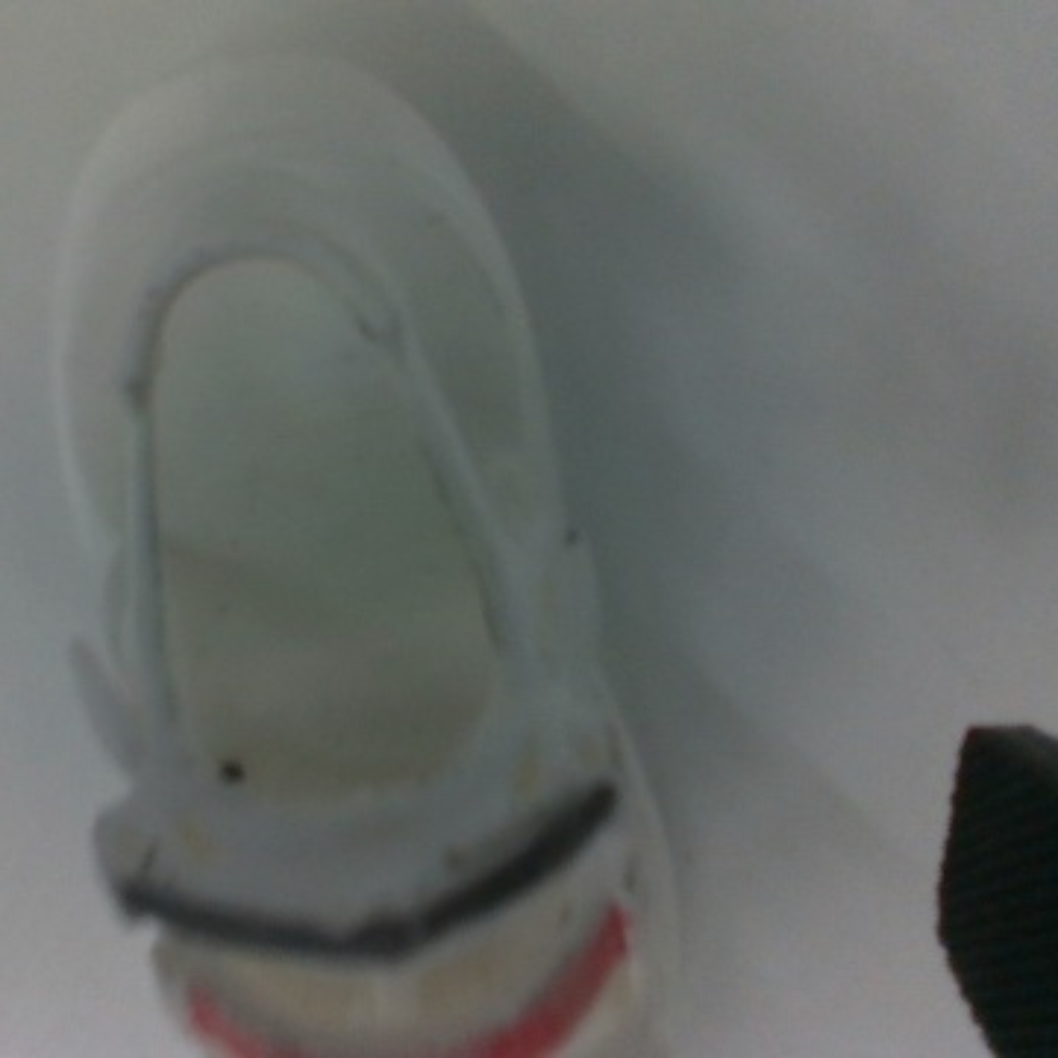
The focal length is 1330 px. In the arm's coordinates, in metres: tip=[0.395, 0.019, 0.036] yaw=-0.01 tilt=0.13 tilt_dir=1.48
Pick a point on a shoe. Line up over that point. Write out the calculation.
Shoe: pixel (318, 589)
Going straight down, the gripper lands at: (404, 702)
Offset right in the picture ≈ -0.009 m
Offset up in the picture ≈ 0.014 m
Picture right, in the arm's axes = (cos(yaw), sin(yaw)) = (cos(-0.01), sin(-0.01)) = (1.000, -0.010)
Picture up, in the arm's axes = (-sin(yaw), cos(yaw)) = (0.010, 1.000)
Move = offset right × picture right + offset up × picture up = -0.009 × (1.000, -0.010) + 0.014 × (0.010, 1.000) = (-0.009, 0.014) m
Goal = tip + move = (0.395, 0.019) + (-0.009, 0.014) = (0.386, 0.033) m
Length of the move = √((-0.009)² + 0.014²) = 0.017 m
Lined up already (within 0.02 m)? 0.017 < 0.02, so yes
